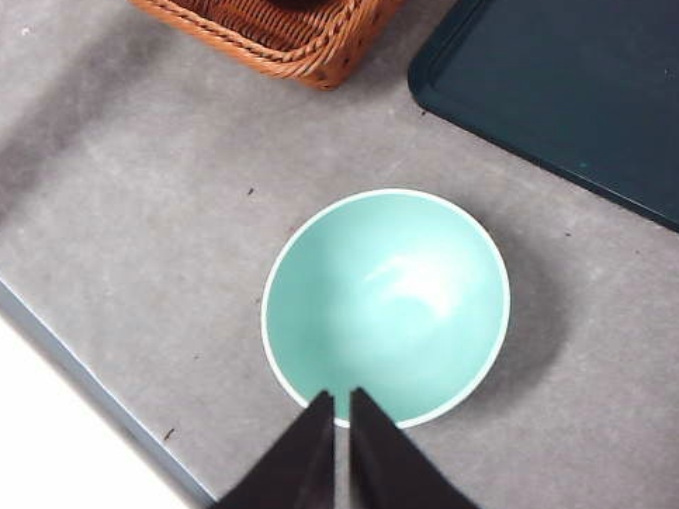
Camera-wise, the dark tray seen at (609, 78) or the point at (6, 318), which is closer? The dark tray seen at (609, 78)
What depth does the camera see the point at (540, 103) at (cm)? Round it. 37 cm
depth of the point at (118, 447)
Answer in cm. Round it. 37 cm
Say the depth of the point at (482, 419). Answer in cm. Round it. 32 cm
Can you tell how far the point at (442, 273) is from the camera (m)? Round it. 0.34 m
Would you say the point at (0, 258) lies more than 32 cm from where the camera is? Yes
